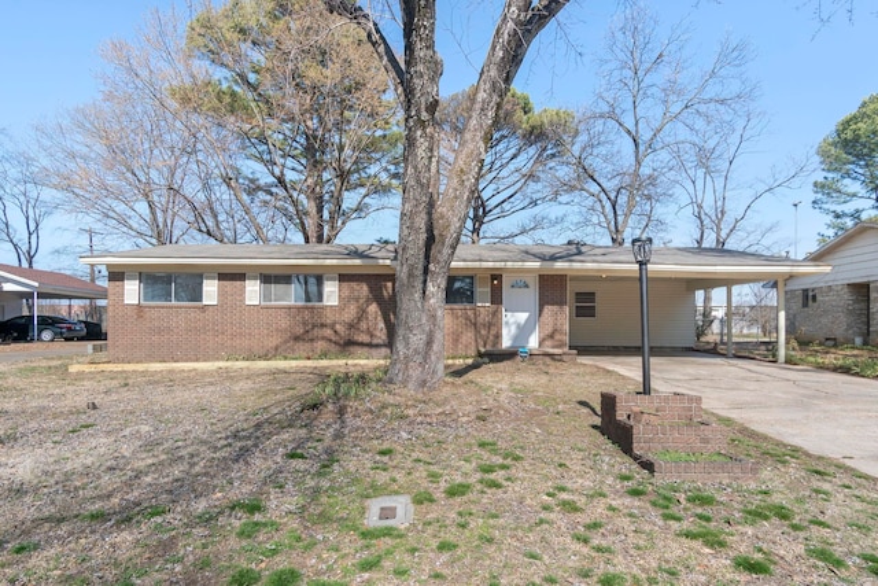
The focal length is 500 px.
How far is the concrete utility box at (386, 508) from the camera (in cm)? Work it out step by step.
Endpoints: (366, 511), (413, 511)
Physical span ≈ 33.7 cm
Span in the image = 413 - 366 = 47 px
Depth = focal length × physical span / span in the image = 500 × 33.7 / 47 = 358.5 cm
